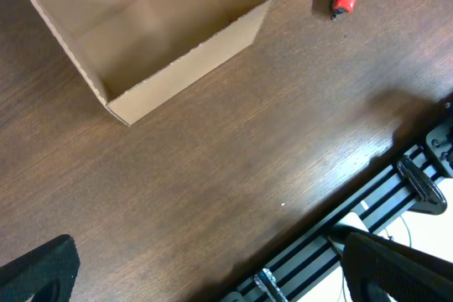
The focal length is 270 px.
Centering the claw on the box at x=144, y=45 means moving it nine centimetres to the left and four centimetres up.
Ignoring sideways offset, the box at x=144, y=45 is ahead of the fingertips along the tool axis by thirty centimetres.
